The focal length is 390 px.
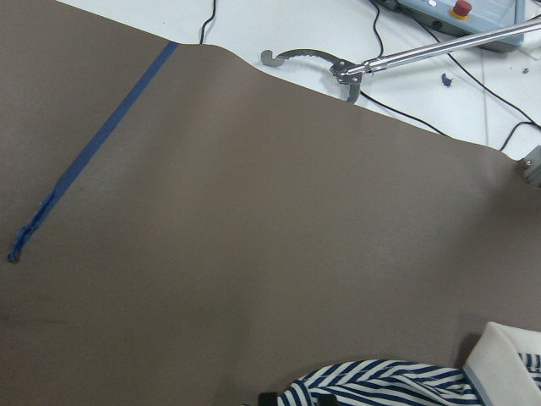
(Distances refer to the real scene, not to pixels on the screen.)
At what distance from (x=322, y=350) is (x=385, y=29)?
612 mm

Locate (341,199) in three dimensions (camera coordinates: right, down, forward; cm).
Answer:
(5.9, -0.5, 32.8)

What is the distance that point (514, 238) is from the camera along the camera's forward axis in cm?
34.0

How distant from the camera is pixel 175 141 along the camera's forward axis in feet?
1.07

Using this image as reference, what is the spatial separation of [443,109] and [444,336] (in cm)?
41.9

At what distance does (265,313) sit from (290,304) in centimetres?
1.9

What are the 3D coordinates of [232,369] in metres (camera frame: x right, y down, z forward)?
(-0.023, 0.100, 0.240)

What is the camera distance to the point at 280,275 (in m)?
0.28

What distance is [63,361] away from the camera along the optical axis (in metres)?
0.23

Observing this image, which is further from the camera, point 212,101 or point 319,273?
point 212,101

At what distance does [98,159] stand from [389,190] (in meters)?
0.24

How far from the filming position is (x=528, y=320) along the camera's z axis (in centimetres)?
30.0

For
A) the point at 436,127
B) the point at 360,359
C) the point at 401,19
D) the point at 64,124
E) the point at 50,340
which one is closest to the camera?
the point at 50,340

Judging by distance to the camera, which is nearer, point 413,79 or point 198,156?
point 198,156

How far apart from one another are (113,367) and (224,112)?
22.6cm

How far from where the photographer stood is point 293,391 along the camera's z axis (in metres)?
0.23

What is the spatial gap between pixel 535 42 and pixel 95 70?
0.80m

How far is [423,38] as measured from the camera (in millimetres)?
693

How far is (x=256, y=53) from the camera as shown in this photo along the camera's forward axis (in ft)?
1.91

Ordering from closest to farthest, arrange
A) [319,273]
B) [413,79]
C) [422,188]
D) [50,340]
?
[50,340] → [319,273] → [422,188] → [413,79]

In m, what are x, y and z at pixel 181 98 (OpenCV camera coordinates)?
(-0.081, -0.097, 0.356)

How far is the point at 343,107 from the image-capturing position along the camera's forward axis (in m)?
0.39

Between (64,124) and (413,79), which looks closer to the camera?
(64,124)
